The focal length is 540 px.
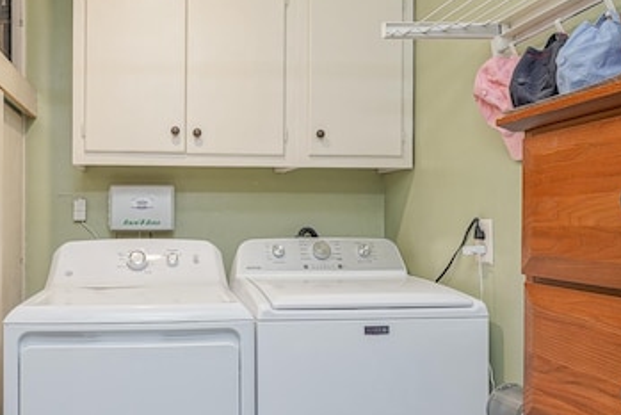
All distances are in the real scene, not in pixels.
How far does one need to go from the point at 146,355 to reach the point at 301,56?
1344 mm

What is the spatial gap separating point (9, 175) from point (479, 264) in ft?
5.89

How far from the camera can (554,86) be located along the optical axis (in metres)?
1.35

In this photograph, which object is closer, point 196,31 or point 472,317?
point 472,317

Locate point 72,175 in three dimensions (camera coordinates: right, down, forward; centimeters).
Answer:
(-109, -15, 233)

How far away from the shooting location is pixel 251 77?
218cm

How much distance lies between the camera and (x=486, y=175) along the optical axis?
1888 mm

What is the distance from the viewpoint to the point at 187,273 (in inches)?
83.4

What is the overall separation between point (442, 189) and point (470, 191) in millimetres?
196

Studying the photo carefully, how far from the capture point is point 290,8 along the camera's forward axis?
222 cm

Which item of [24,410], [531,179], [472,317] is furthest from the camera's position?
[472,317]

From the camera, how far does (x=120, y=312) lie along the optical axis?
4.95ft

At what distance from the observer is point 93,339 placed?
4.93ft

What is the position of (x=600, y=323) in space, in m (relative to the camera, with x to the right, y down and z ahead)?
(0.34, 0.14, 0.71)

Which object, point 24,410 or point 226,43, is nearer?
point 24,410

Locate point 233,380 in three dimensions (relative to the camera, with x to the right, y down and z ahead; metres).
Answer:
(-0.23, 0.52, 1.59)

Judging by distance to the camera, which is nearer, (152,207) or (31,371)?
(31,371)

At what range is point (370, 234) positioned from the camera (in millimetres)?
2677

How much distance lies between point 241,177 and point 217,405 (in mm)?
1199

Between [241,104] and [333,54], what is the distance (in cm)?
43

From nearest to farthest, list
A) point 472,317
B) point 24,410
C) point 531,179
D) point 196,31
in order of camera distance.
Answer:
point 531,179
point 24,410
point 472,317
point 196,31

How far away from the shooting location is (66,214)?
232cm

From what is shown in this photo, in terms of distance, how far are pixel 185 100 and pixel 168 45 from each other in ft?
0.74
